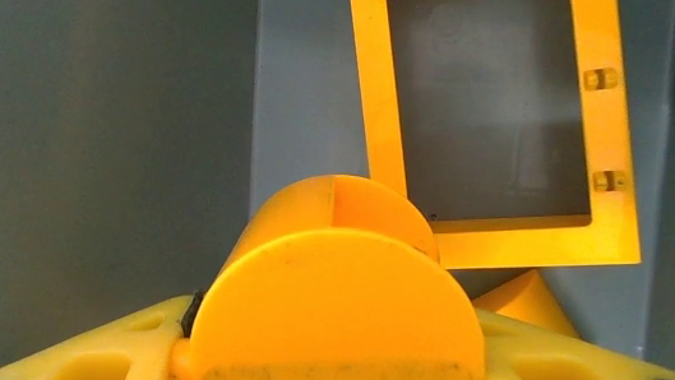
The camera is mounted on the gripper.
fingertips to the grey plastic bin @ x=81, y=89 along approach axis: 0.022 meters
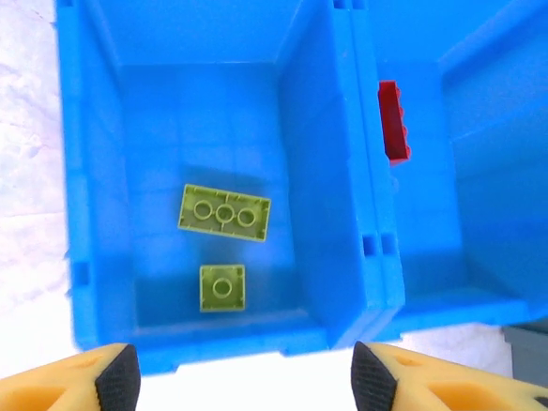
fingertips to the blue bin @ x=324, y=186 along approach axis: 0.150 meters
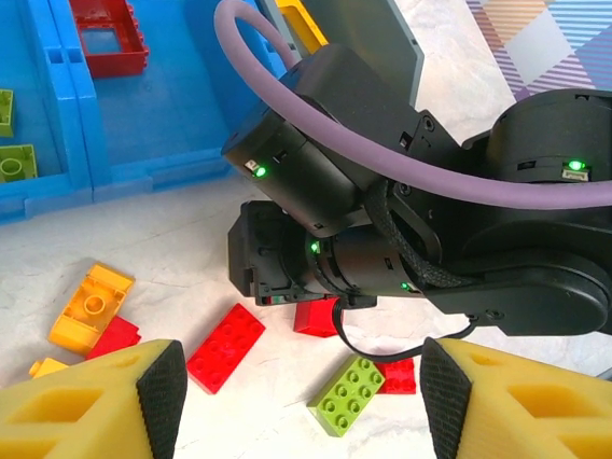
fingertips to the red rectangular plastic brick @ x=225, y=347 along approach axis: 0.173 meters
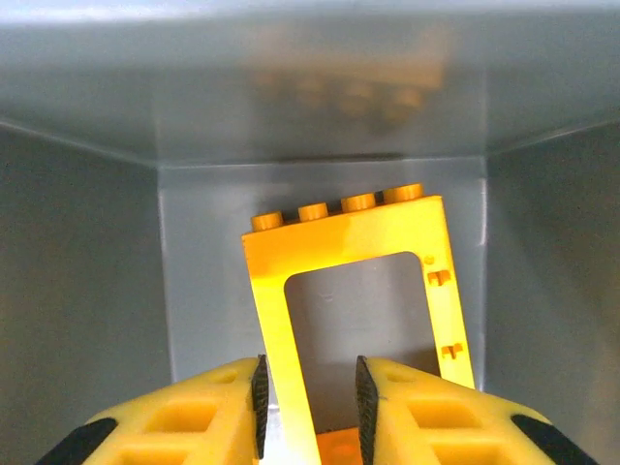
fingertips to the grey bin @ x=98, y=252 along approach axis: 0.028 meters
